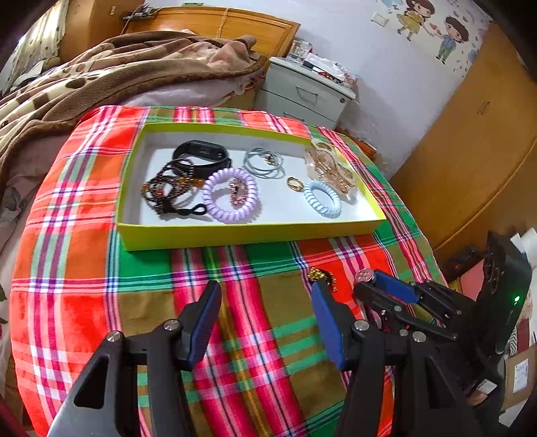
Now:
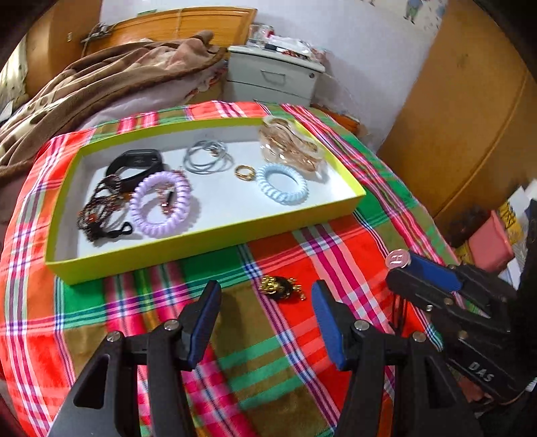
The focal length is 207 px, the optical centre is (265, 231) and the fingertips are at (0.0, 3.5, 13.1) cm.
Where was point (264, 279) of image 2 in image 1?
[311, 270]
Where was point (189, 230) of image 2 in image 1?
[253, 222]
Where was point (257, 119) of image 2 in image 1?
[304, 139]
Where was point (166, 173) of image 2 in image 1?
[238, 170]
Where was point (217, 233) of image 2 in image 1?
[275, 228]
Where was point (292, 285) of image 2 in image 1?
[332, 277]
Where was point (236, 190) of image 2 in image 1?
[288, 196]
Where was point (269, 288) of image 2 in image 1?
[316, 277]
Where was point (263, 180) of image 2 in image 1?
[310, 194]
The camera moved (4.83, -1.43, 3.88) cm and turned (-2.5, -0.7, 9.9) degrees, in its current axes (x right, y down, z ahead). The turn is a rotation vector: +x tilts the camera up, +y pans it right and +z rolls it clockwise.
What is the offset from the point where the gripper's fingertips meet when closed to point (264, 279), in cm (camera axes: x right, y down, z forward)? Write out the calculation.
Same point in image 1: (311, 270)
Lens distortion: small
With the camera's turn undone = (311, 270) rotated by (2.5, 0.7, -9.9) degrees = (319, 252)
Disparity in x = 319 − 264 = 55 px
Pixels from centre = 319 − 265 = 54 px
Depth = (focal length × move right − pixels from centre × move ahead) / disparity = (207 × 4.83 − 54 × 3.88) / 55 = (999.81 − 209.52) / 55 = 790.29 / 55 = 14.4 cm
Right of the camera = (x − centre x) × depth / focal length = (264 − 265) × 14.4 / 207 = -0.1 cm
Down from the camera = (y − centre y) × depth / focal length = (279 − 231) × 14.4 / 207 = 3.3 cm
From the fingertips = (right, down, depth) − fingertips = (-0.1, 3.3, 14.4) − (0.0, 3.5, 13.1) = (-0.1, -0.2, 1.3) cm
Would closing now pinch that exact spot? maybe
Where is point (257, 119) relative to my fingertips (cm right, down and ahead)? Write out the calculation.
Same point in image 1: (304, 139)
Lens distortion: too large to triangulate
Depth ≈ 23.3 cm
Right of the camera ≈ -1.0 cm
Down from the camera ≈ -14.0 cm
From the fingertips = (right, down, depth) − fingertips = (-1.0, -14.0, 23.3) − (0.0, 3.5, 13.1) = (-1.0, -17.5, 10.2) cm
Would closing now pinch that exact spot? no
